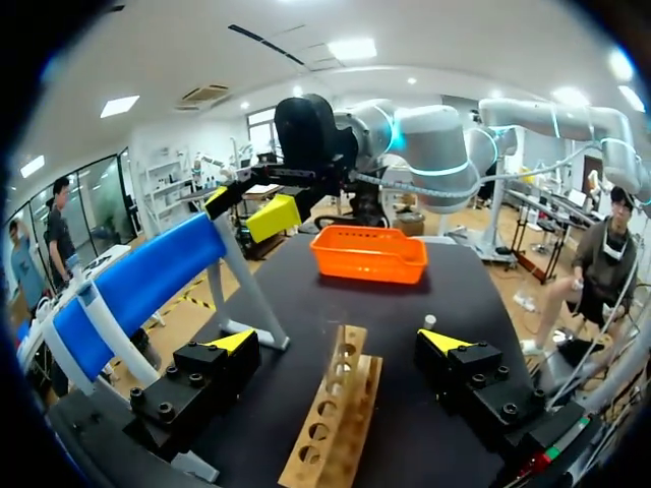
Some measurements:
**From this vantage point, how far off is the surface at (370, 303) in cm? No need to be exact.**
Its depth is about 47cm.

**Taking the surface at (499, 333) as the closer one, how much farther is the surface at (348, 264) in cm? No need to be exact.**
Approximately 20cm.

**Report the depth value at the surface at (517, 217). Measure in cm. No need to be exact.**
Somewhere near 321cm.

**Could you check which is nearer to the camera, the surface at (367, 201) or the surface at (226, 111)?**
Should be the surface at (367, 201).

